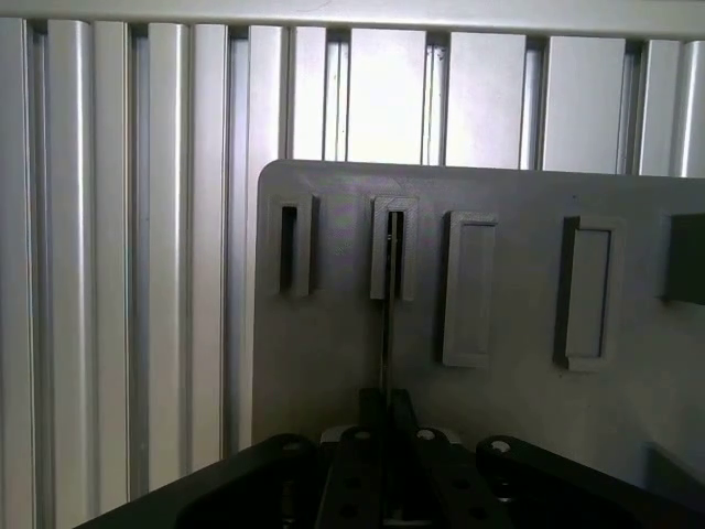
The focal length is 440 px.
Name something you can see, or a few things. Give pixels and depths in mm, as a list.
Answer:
- gray fixture plate [329,365]: 172 mm
- ribbed aluminium table [131,277]: 180 mm

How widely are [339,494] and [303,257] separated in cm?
8.1

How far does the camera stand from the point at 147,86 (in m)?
0.18

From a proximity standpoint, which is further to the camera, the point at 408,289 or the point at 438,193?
the point at 438,193

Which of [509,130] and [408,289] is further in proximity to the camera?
[509,130]

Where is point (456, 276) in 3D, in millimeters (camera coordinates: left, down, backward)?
(-39, 2, -160)

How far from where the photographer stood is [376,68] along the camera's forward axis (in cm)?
17.2

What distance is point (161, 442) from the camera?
18.3 cm

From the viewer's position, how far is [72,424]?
182 millimetres

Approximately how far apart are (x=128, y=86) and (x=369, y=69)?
98 mm

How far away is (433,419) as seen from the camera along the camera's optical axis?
173 millimetres

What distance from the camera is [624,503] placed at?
0.08 metres

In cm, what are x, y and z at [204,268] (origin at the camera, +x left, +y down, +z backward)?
(6.1, 0.0, -17.8)

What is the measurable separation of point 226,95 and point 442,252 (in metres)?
0.11

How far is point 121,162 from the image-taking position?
0.575 ft

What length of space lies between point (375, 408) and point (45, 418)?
0.15 m

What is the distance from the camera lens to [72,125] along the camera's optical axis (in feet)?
0.57
